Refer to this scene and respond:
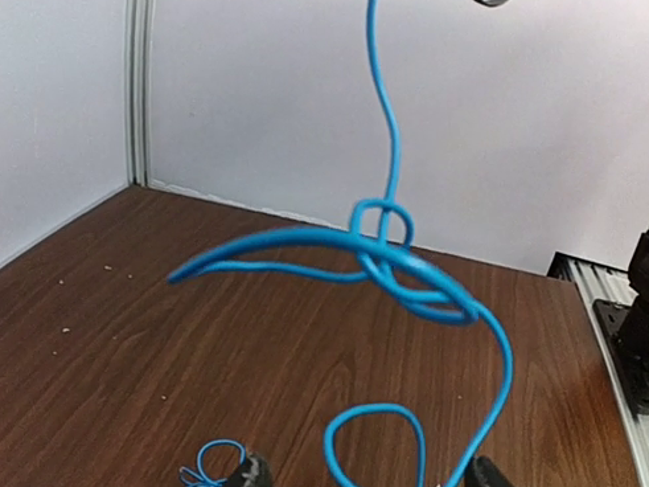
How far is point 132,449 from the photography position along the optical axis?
28.3 centimetres

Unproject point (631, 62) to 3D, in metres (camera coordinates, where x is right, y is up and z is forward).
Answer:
(0.406, 0.246, 0.464)

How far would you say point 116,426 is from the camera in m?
0.30

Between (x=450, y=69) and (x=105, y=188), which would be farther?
(x=105, y=188)

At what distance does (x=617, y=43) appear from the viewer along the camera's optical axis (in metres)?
0.46

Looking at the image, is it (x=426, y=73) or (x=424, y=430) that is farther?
(x=426, y=73)

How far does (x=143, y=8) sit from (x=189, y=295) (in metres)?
0.47

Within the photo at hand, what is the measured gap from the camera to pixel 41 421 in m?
0.28

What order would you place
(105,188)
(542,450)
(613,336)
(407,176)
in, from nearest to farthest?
(542,450), (613,336), (407,176), (105,188)

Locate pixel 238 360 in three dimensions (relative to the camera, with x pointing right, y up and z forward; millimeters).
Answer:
(-77, -103, 380)

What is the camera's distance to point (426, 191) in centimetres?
62.3

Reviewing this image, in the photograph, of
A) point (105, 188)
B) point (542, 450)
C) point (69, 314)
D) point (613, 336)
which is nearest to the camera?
point (542, 450)

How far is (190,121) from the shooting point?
68.2cm

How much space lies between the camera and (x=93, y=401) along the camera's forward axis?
314 millimetres

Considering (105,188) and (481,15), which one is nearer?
(481,15)

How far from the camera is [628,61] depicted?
0.47m

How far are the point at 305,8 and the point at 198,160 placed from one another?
0.978 feet

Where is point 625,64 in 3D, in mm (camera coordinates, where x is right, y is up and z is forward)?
(399, 244, 467)

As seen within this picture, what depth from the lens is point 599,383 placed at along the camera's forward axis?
1.257 feet

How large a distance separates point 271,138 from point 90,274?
33.2 cm

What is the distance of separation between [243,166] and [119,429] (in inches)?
18.58

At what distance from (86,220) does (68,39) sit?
0.26 m

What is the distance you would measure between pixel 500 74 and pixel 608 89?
155mm
